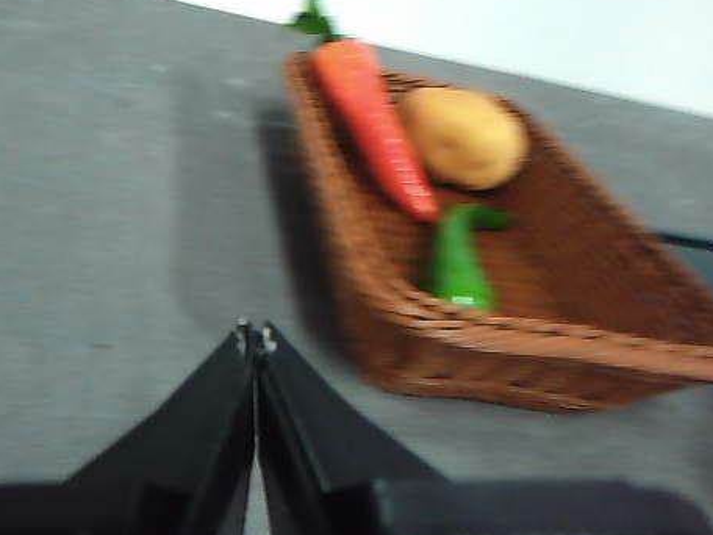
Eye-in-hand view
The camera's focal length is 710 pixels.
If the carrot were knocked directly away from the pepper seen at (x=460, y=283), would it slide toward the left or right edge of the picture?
left
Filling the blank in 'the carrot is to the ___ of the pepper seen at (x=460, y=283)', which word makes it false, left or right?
right
